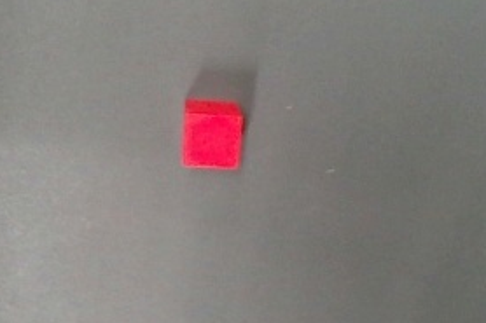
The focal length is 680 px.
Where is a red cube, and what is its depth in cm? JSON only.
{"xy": [210, 123], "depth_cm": 41.9}
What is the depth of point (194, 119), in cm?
41.7
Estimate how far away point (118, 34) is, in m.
0.42
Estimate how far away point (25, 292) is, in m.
0.51
